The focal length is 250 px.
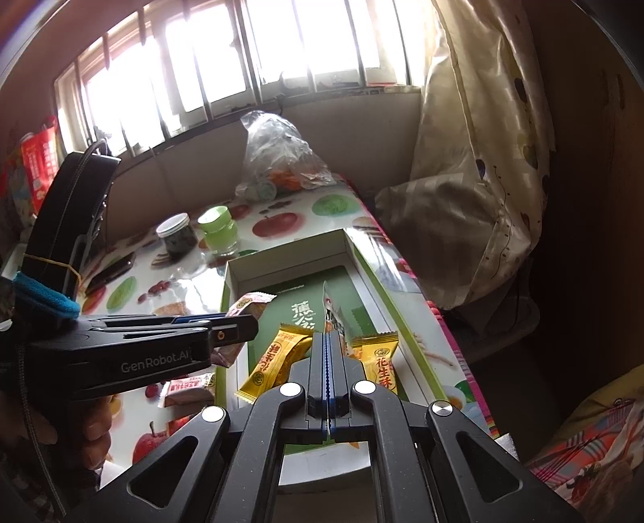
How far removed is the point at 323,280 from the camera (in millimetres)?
274

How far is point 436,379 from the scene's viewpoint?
0.426ft

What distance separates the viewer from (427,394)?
0.146 m

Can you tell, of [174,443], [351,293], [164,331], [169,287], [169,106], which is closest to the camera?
[174,443]

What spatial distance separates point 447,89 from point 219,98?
595 mm

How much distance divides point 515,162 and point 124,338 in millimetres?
598

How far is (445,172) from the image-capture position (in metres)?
0.532

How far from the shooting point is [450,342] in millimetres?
187

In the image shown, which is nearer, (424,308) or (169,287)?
(424,308)

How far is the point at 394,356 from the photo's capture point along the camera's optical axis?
18.5 cm

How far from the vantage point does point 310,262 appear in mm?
303

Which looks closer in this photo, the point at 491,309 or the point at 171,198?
the point at 491,309

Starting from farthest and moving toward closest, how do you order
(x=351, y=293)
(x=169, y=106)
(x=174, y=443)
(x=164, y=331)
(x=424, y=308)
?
(x=169, y=106) > (x=351, y=293) > (x=424, y=308) > (x=164, y=331) > (x=174, y=443)

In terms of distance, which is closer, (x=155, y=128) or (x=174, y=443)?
(x=174, y=443)

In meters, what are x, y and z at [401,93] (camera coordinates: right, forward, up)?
(0.216, 0.513, 0.489)

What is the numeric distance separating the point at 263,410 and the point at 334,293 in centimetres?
19.3

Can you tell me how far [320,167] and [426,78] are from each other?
404 mm

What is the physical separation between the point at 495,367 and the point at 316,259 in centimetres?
69.4

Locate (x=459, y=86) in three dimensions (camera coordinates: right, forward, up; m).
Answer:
(0.288, 0.342, 0.389)

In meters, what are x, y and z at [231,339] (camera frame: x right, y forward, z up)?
(-0.056, 0.143, -0.041)

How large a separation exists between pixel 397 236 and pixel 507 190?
0.293 m

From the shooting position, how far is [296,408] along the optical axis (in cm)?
7.2

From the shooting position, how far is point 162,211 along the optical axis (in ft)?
1.985
